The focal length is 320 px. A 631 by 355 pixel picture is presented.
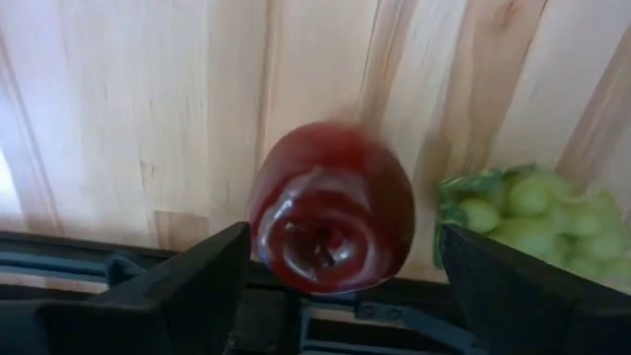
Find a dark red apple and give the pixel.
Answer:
[331, 221]

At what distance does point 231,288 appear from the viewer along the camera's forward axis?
0.287ft

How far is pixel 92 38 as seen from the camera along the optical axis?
0.671 feet

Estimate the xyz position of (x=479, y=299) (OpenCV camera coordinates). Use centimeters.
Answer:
(4.3, 3.2, 8.5)

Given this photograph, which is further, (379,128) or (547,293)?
(379,128)

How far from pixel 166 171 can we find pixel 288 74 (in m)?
0.121

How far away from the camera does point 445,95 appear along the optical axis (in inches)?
8.75

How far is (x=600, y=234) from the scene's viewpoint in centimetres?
21.2

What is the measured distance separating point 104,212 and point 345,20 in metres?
0.240

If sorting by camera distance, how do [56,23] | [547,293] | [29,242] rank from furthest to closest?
[29,242] → [56,23] → [547,293]

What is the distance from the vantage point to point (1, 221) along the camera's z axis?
265 mm

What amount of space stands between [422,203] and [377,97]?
9.6cm

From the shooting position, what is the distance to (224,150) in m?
0.239

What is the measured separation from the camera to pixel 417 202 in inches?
10.21

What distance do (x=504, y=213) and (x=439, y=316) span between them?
108 millimetres

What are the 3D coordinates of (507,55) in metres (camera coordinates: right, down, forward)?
(0.126, -0.084, 0.211)

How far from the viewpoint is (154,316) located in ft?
0.176

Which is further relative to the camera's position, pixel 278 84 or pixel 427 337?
pixel 427 337
